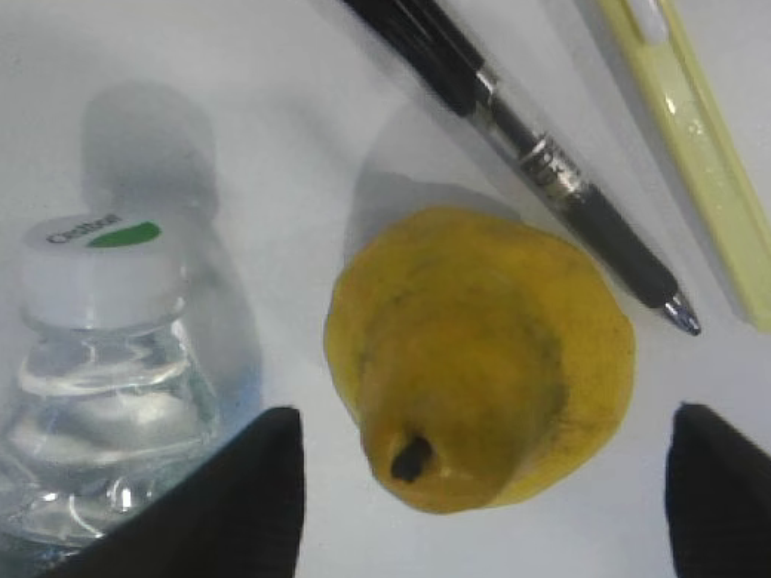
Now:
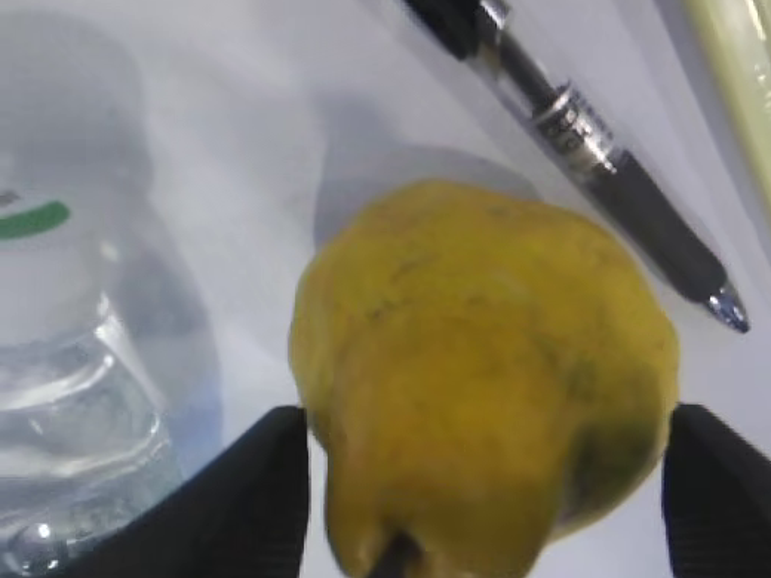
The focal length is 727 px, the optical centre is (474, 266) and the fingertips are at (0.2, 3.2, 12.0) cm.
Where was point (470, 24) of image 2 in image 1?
[469, 90]
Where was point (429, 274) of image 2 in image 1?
[437, 271]
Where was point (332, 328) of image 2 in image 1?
[363, 310]
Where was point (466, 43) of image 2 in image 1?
[465, 104]
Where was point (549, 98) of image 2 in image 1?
[530, 144]
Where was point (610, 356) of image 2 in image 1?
[575, 333]
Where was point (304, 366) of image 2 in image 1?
[340, 343]
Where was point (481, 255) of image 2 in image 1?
[477, 257]
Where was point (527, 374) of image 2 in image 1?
[510, 339]
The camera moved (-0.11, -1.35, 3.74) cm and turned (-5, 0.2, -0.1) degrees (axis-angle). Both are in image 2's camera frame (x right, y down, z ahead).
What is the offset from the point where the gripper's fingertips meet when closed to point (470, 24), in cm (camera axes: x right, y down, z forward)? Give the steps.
Same point in image 1: (469, 90)
Lens distortion: small
Corrected for the turn = (469, 90) rotated by (5, -0.2, 0.1) degrees = (467, 21)
Parallax in x = 467 - 470 = -3 px, too small to triangulate
Estimated depth ≈ 13.6 cm
Right of the camera = (x - centre x) * depth / focal length = (470 - 474) * 13.6 / 727 = -0.1 cm
Down from the camera = (y - centre y) * depth / focal length = (24 - 266) * 13.6 / 727 = -4.5 cm
Offset = (right, down, depth) - fingertips = (-0.1, -4.5, 13.6) - (0.2, 3.2, 12.0) = (-0.3, -7.7, 1.6) cm
If I closed now, would that point be between the fingertips? no
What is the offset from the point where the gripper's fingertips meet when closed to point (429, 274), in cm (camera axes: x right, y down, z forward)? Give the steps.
Same point in image 1: (437, 271)
Lens distortion: small
Corrected for the turn = (437, 271) rotated by (5, -0.2, 0.1) degrees = (434, 207)
Parallax in y = 207 - 274 = -67 px
Pixels from centre = 207 - 266 = -59 px
Depth = (focal length * move down - pixels from centre * move ahead) / parallax = (727 * (-1.35) - (-59) * 3.74) / (-67) = (-981.45 - (-220.66)) / (-67) = -760.79 / (-67) = 11.4 cm
Right of the camera = (x - centre x) * depth / focal length = (429 - 474) * 11.4 / 727 = -0.7 cm
Down from the camera = (y - centre y) * depth / focal length = (274 - 266) * 11.4 / 727 = 0.1 cm
Offset = (right, down, depth) - fingertips = (-0.7, 0.1, 11.4) - (0.2, 3.2, 12.0) = (-0.9, -3.1, -0.6) cm
If I closed now, would that point be between the fingertips? no
